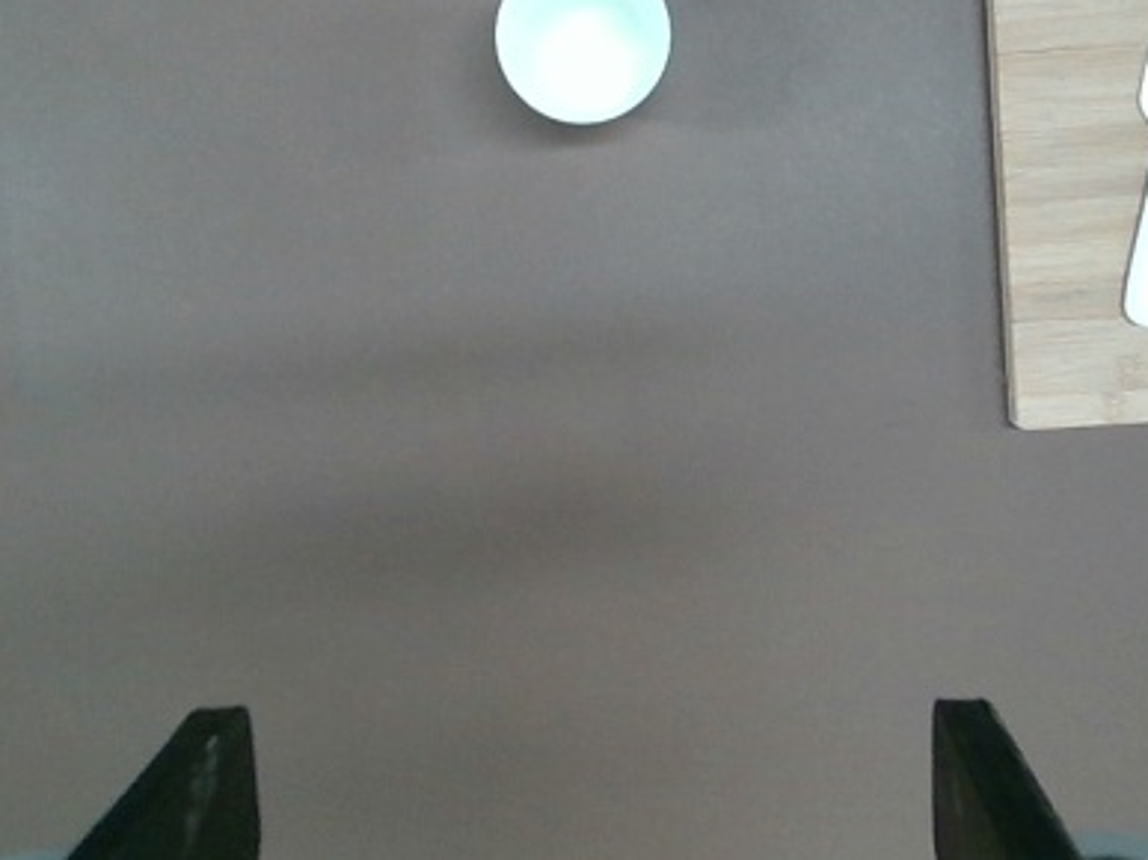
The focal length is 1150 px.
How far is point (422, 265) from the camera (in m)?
0.59
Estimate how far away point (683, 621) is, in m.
0.60
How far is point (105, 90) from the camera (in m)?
0.59
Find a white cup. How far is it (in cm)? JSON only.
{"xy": [585, 31], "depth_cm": 54.5}
